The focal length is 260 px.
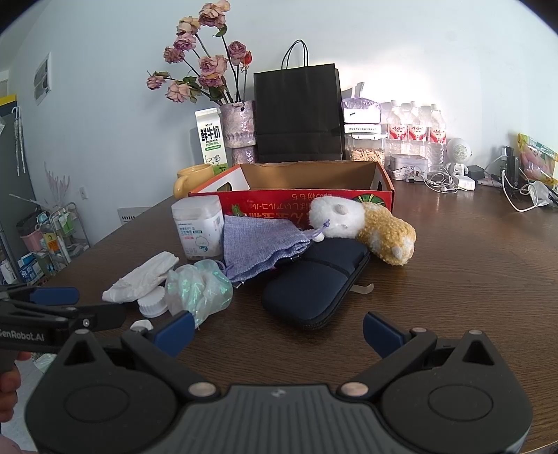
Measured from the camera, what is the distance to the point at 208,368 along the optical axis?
0.202 metres

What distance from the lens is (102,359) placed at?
59mm

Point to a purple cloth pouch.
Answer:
[258,241]

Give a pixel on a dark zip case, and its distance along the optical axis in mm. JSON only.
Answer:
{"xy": [314, 290], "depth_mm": 239}

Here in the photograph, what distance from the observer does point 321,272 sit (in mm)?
255

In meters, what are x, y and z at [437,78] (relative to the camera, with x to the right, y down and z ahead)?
(0.477, -0.526, 0.543)

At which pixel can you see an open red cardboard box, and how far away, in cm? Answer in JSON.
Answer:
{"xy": [289, 201], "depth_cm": 37.5}

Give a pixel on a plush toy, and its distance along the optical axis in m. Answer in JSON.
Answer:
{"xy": [366, 231], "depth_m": 0.297}

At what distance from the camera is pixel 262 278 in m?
0.307

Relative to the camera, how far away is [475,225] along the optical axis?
1.229 feet

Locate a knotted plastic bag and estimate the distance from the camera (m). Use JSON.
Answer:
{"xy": [199, 290], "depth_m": 0.224}

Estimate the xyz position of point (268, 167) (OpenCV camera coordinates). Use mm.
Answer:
(-27, -198, 585)

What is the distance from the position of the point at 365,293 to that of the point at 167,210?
506 mm

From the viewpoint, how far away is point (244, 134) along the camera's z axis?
73.8 cm

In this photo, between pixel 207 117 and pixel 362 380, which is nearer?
pixel 362 380

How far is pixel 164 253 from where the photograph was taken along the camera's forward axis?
1.100 feet

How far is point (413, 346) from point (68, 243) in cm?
228.9

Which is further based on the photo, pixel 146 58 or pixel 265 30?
pixel 146 58

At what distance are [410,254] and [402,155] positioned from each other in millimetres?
505

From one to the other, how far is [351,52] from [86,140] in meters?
1.469

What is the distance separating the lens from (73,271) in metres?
0.378

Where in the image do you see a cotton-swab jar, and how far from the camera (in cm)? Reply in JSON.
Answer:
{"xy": [199, 231], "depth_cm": 32.9}

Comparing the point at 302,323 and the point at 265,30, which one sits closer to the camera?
the point at 302,323
